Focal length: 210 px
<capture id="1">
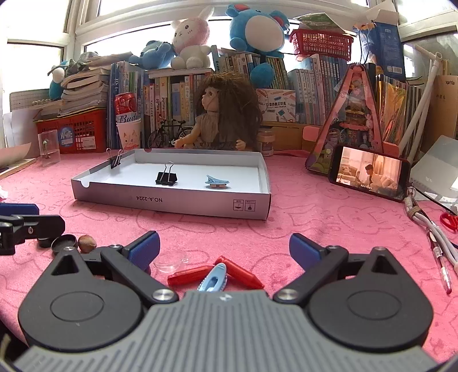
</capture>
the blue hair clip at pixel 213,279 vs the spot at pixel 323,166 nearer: blue hair clip at pixel 213,279
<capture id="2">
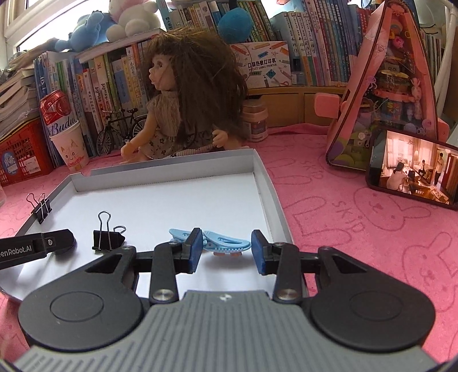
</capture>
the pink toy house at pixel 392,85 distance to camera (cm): 19
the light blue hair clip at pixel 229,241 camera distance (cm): 16
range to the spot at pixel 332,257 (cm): 8
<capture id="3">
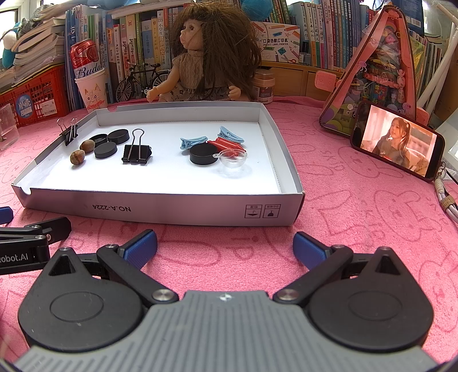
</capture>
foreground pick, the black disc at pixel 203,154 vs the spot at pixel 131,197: spot at pixel 131,197
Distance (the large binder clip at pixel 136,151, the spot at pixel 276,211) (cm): 18
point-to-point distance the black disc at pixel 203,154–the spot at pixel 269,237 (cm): 12
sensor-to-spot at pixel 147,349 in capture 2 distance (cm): 3
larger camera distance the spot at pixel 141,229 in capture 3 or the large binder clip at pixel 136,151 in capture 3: large binder clip at pixel 136,151 in capture 3
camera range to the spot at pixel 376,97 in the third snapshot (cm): 27
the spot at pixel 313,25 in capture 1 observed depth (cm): 47
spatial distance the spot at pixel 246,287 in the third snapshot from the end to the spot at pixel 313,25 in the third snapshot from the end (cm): 69
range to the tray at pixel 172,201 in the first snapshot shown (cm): 26
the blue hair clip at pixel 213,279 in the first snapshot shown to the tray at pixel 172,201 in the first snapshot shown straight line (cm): 14
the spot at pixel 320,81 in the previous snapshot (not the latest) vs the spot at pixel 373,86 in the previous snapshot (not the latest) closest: spot at pixel 373,86 in the previous snapshot (not the latest)
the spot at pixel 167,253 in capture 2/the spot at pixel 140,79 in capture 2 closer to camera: spot at pixel 167,253 in capture 2
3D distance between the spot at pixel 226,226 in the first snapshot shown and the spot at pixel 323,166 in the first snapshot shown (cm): 29
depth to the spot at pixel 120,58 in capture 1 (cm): 58
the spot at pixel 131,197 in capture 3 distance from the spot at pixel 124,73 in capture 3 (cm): 47
